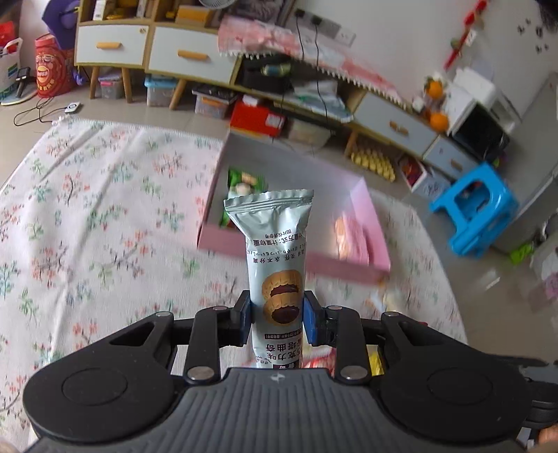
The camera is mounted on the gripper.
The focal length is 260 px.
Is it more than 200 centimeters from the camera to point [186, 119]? no
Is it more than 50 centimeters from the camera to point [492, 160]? yes
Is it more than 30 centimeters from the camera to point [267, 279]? no
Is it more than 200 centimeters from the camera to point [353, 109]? no
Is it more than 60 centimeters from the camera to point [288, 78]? yes
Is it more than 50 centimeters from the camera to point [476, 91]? yes
